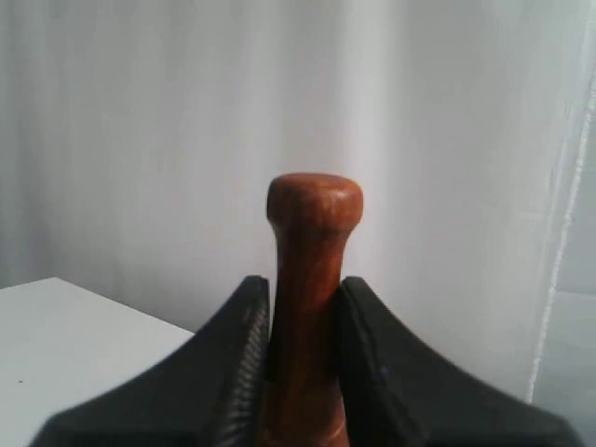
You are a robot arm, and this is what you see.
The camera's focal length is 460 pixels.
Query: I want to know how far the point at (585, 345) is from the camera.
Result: about 18.8 in
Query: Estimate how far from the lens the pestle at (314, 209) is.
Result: about 4.1 in
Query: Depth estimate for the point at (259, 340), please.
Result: about 3.2 in
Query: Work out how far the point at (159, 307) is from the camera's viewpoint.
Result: about 29.5 in
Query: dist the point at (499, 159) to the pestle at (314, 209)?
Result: about 17.2 in
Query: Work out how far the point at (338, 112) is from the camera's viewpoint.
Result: about 21.8 in
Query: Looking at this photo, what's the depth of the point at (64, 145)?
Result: about 31.0 in
